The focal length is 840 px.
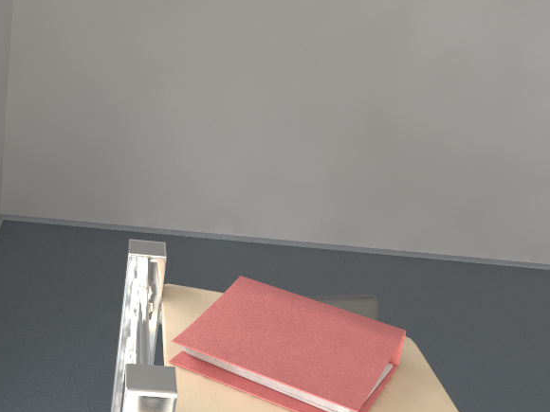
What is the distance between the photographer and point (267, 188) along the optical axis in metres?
5.95

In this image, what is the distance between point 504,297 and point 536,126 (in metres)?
1.25

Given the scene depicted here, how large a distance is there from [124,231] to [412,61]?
7.58 ft

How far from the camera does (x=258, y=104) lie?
573 cm

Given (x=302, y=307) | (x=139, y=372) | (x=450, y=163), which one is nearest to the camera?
(x=139, y=372)

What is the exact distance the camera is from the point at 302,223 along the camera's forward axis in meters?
6.08

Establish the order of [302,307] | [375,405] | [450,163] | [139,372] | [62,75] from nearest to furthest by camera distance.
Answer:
[139,372], [375,405], [302,307], [62,75], [450,163]

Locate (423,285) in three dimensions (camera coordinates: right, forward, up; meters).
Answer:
(0.99, 5.79, -0.53)

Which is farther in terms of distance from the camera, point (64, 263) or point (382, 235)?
point (382, 235)

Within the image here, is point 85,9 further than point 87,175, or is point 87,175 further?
point 87,175

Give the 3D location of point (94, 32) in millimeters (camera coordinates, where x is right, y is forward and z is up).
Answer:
(-1182, 5389, 1137)

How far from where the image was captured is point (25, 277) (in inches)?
193

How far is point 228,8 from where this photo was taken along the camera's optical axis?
5475mm

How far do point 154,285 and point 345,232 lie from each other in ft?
15.1

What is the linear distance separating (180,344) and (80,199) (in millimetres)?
4553

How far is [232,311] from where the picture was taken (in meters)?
1.49

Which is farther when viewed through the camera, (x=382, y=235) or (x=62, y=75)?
(x=382, y=235)

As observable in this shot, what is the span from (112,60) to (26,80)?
23.1 inches

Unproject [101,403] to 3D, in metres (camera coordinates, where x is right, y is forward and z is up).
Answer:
(-0.79, 3.84, -0.91)

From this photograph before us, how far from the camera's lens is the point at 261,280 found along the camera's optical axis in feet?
17.8

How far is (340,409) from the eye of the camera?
133 centimetres

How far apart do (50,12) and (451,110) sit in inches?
111

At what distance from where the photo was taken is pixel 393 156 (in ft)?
19.7
